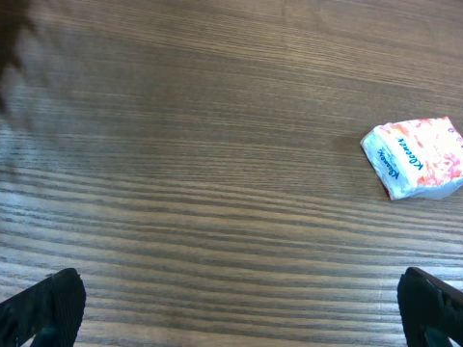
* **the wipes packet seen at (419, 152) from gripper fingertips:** 7.5 inches
